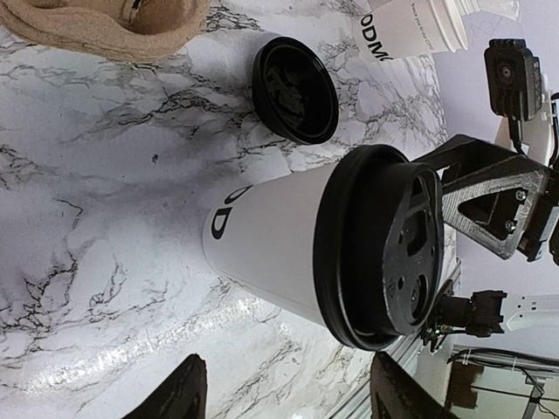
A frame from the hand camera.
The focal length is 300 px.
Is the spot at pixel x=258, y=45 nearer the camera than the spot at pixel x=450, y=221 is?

no

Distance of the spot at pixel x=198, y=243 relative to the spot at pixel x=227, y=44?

14 centimetres

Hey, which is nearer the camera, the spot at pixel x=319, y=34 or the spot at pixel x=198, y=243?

the spot at pixel x=198, y=243

